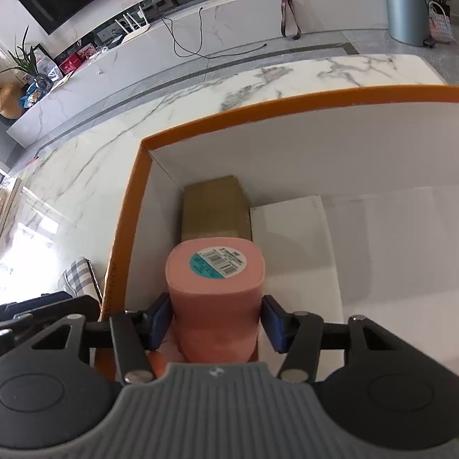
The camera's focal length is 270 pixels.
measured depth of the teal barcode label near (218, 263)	13.4 cm.
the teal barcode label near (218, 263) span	2.9 cm.
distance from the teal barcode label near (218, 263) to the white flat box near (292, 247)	7.7 cm.
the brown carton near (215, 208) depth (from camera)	19.0 cm.
